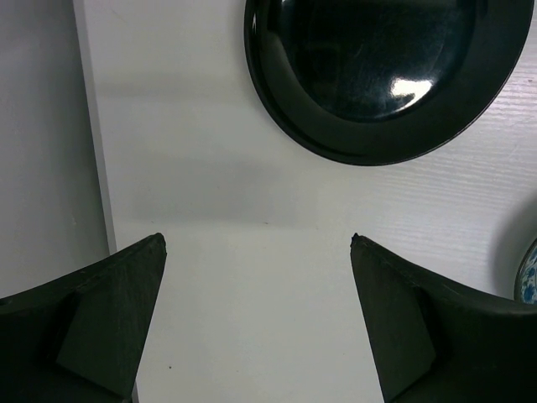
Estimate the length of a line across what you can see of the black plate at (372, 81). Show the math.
Real size: about 14.3 cm
Opposite edges: (253, 82), (504, 82)
Size in the image = 504 - 253 = 251 px
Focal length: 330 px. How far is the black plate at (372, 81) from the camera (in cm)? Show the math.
Distance = focal length * real size / size in the image = 330 * 14.3 / 251 = 18.8 cm
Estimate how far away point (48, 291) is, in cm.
8.4
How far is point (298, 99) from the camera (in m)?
0.201
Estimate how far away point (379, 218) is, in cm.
23.8
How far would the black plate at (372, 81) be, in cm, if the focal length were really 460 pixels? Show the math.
Distance = focal length * real size / size in the image = 460 * 14.3 / 251 = 26.2 cm
